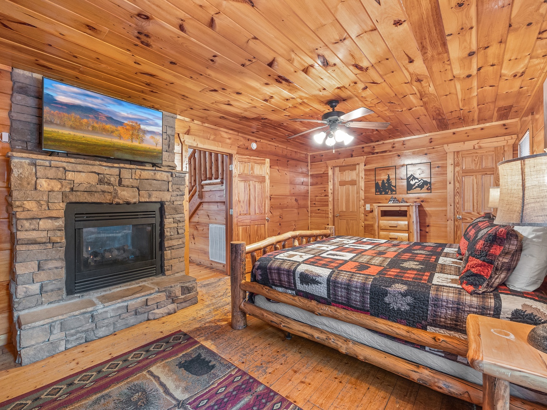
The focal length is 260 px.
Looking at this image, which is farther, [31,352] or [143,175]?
[143,175]

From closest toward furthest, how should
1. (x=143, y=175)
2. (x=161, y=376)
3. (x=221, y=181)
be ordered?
(x=161, y=376)
(x=143, y=175)
(x=221, y=181)

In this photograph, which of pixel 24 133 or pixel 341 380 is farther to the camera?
pixel 24 133

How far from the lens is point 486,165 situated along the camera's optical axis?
170 inches

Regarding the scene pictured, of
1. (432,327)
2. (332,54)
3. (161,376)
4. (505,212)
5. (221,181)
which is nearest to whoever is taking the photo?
(505,212)

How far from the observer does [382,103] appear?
10.9 ft

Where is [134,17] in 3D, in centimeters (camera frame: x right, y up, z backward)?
(-94, 126, -170)

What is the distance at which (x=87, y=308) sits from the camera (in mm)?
2276

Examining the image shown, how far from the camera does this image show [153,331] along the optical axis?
2.50m

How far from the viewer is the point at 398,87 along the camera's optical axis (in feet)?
9.49

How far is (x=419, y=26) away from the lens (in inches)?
75.4

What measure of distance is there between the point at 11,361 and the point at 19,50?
2520mm

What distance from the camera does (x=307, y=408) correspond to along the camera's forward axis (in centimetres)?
159

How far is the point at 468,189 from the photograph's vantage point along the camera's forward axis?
445cm

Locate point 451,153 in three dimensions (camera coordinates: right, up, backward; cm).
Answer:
(302, 88, -458)

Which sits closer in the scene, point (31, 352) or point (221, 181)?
point (31, 352)

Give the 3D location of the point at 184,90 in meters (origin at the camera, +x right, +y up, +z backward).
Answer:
(-0.99, 1.26, -2.82)

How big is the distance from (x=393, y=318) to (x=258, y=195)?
3.46 m

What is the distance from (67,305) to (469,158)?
582 centimetres

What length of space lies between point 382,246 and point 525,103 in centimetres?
263

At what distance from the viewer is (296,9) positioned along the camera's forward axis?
170cm

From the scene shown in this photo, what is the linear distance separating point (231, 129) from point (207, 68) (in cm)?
195

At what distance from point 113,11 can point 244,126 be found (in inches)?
102
